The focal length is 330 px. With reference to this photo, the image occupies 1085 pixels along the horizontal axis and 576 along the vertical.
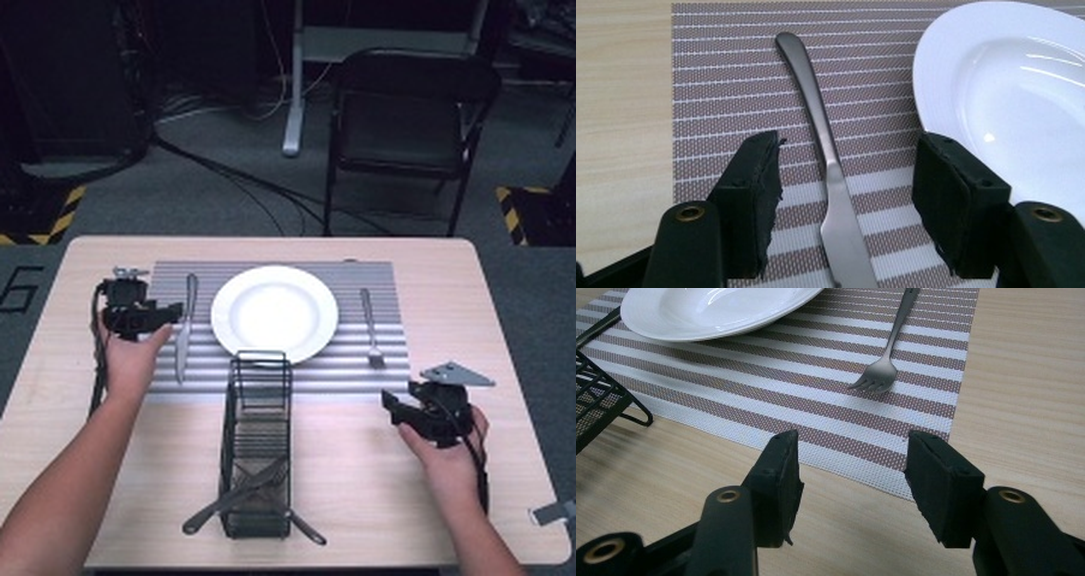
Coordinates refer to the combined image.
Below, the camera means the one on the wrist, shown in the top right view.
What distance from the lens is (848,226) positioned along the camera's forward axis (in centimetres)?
17.1

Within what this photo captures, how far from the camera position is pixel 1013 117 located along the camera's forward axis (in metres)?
0.226

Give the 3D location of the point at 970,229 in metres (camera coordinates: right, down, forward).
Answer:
(0.032, 0.020, 0.076)

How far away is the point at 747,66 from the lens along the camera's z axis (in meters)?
0.213

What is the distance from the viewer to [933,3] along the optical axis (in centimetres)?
29.0

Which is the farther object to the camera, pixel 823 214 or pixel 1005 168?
pixel 1005 168

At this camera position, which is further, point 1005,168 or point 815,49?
point 815,49

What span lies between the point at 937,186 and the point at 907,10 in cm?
22.6

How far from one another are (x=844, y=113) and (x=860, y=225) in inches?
2.82

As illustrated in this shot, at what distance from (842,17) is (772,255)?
7.32 inches

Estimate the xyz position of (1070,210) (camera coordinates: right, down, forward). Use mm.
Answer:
(142, 39, 197)

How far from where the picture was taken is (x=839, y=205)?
17.6cm

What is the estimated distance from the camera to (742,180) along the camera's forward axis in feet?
0.253

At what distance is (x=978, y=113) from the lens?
219mm

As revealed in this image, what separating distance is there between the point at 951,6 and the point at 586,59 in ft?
0.927

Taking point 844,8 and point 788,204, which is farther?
point 844,8

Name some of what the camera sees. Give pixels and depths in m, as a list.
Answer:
- knife [828,142]: 0.192 m

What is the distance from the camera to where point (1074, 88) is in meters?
0.247
